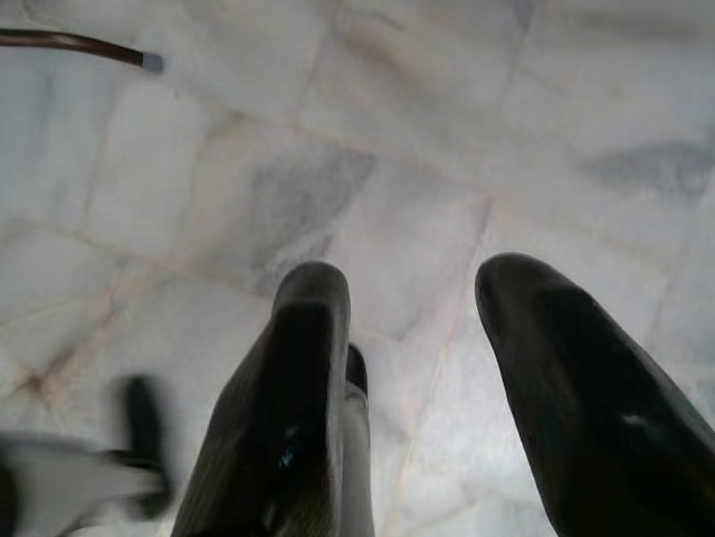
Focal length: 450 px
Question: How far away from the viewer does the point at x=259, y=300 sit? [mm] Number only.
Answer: 642

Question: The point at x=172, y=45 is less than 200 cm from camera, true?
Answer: Yep

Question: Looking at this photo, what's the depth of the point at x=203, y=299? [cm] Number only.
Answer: 64.4

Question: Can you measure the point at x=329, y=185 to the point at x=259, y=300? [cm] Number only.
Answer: 19.4

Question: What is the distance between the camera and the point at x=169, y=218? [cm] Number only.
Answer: 65.6

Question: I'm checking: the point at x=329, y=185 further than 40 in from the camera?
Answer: Nope

